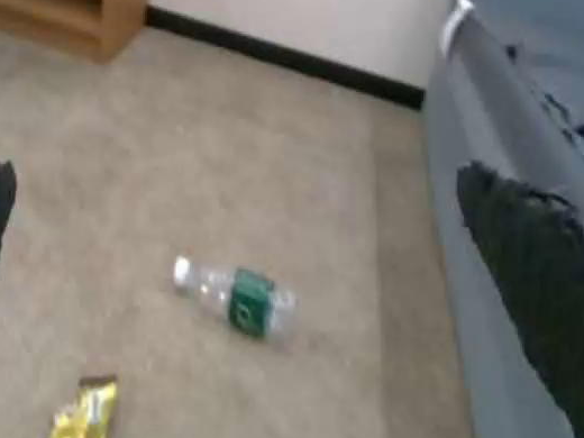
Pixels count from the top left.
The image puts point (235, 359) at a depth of 75.7 centimetres.
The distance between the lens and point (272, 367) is 76.4 centimetres.
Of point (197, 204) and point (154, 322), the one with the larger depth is point (197, 204).
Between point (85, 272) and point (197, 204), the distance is 26.0 centimetres.
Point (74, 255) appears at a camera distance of 80.3 centimetres.
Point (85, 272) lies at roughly 78.7 centimetres from the camera.
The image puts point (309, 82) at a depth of 158.8 centimetres.
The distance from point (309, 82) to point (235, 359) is 94.9 centimetres.
